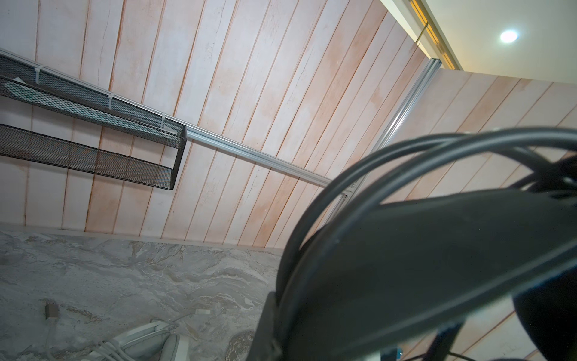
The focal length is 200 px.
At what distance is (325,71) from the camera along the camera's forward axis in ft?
2.205

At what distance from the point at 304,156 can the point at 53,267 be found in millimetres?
766

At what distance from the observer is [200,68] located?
53.6 centimetres

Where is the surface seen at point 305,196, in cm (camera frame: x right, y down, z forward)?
(10.1, 4.5, 90.7)

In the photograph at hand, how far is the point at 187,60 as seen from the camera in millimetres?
517

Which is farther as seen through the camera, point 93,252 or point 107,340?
point 93,252

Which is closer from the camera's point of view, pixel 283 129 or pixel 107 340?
pixel 107 340

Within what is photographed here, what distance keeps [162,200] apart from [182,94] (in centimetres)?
31.9

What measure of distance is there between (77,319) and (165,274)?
0.635 feet

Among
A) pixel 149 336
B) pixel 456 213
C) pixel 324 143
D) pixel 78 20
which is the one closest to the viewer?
pixel 456 213

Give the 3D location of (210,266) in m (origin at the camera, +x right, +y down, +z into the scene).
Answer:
(-0.245, 0.256, 0.691)

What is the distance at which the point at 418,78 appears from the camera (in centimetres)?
81.0

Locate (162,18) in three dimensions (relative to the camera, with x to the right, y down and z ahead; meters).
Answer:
(-0.274, -0.358, 0.463)

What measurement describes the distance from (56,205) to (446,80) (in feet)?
4.288

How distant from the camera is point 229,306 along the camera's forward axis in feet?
1.996

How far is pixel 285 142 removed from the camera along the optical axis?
739 mm

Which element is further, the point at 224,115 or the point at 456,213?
the point at 224,115

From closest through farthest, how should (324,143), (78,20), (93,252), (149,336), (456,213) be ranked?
(456,213) → (149,336) → (78,20) → (93,252) → (324,143)

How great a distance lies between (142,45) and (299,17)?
16.19 inches

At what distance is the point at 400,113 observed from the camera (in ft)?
2.775

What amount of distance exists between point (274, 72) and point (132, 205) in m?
0.579

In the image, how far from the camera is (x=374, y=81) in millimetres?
758

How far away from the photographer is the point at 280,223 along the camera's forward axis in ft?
3.019
